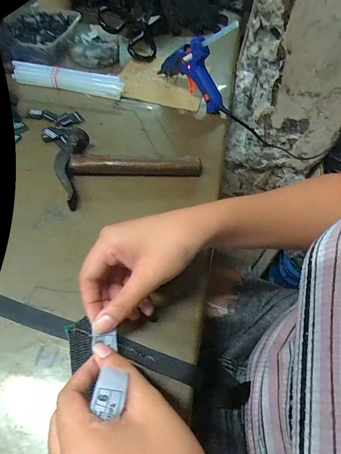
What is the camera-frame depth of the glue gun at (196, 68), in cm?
43.9
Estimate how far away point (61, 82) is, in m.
0.460
